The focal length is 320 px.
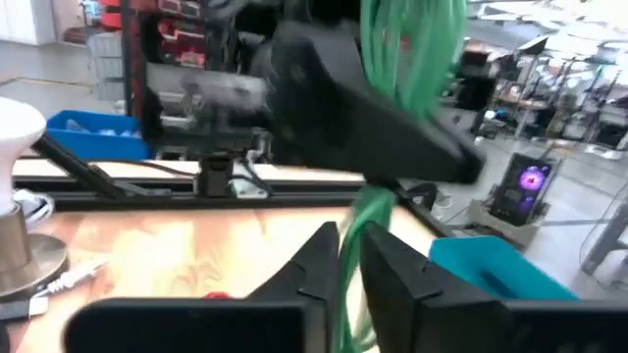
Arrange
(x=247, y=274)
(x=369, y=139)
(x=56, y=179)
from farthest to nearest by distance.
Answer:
(x=56, y=179), (x=247, y=274), (x=369, y=139)

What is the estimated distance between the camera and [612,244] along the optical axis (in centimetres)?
223.1

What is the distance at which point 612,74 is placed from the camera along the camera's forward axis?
4094 millimetres

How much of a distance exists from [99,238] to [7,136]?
192mm

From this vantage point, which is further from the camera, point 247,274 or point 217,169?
point 217,169

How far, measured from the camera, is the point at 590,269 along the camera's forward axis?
2.29m

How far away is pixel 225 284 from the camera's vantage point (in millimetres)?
376

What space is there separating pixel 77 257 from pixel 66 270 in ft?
0.10

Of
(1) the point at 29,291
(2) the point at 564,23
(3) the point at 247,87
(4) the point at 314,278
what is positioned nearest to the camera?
(4) the point at 314,278

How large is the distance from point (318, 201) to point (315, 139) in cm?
45.4

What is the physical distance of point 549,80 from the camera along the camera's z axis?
13.916 feet

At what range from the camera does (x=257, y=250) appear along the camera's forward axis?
1.468 ft

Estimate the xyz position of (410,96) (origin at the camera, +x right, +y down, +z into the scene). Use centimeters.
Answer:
(3.7, -3.1, 12.3)

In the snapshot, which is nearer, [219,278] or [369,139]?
[369,139]

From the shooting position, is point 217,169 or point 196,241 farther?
point 217,169

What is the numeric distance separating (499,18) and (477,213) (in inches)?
119.28

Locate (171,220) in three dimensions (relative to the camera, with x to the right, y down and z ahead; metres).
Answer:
(-0.216, 0.063, 0.474)

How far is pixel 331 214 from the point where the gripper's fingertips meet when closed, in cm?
47.7

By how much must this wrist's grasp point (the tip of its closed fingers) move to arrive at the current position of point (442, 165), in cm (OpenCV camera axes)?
(3.1, -2.3, -0.4)

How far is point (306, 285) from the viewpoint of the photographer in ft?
0.20

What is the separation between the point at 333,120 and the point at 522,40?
16.994ft

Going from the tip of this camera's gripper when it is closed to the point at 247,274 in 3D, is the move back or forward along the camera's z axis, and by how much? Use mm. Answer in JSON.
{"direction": "forward", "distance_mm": 291}

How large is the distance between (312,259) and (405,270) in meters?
0.02

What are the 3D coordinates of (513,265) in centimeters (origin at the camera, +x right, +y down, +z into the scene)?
(27.2, 12.0, 43.3)

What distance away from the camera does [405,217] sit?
2.075ft

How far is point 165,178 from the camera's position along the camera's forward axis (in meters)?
0.55

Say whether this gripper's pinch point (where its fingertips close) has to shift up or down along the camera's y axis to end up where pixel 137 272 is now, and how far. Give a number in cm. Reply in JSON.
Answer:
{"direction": "down", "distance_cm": 9.1}
